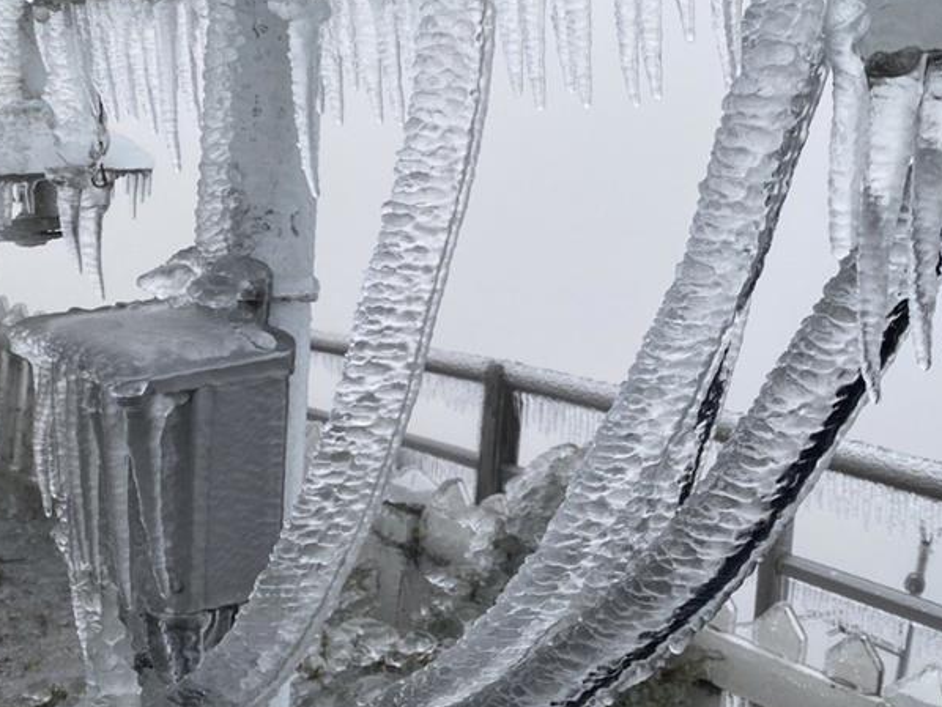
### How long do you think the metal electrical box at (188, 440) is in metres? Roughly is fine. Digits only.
0.5

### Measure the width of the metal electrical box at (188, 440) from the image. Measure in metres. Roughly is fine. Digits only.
0.3

